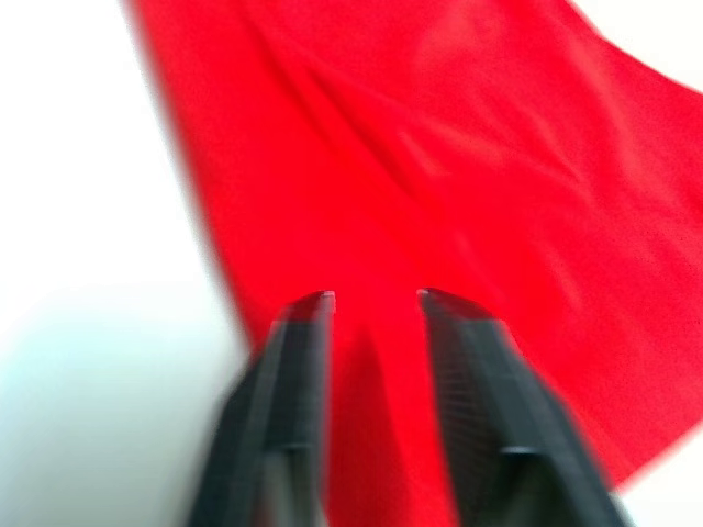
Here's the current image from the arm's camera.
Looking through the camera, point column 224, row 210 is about 13.8 centimeters away.
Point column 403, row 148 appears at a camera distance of 16.2 centimeters.
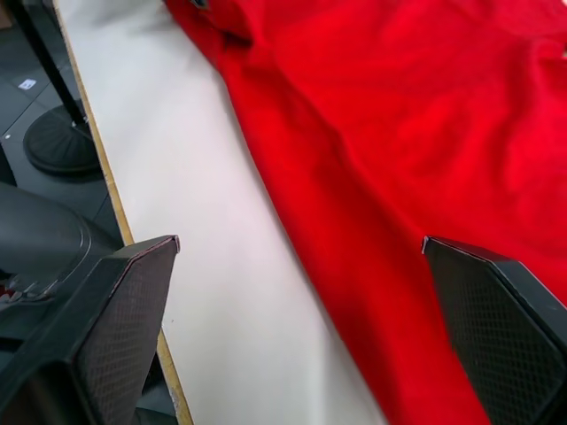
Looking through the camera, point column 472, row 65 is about 23.2 centimeters away.
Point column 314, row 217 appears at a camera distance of 16.5 centimeters.
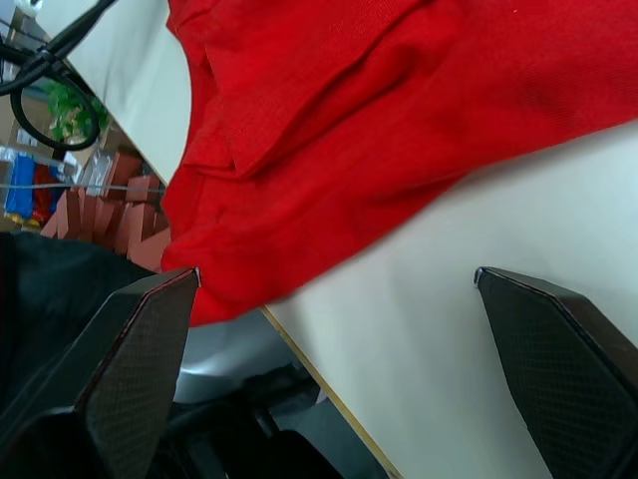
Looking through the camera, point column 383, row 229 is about 11.6 centimeters away.
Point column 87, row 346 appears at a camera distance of 6.0 centimeters.
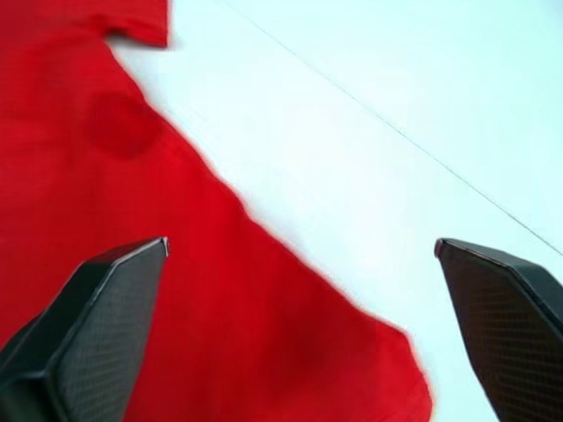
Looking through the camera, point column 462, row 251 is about 8.8 centimeters away.
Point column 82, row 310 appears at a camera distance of 6.1 centimeters.
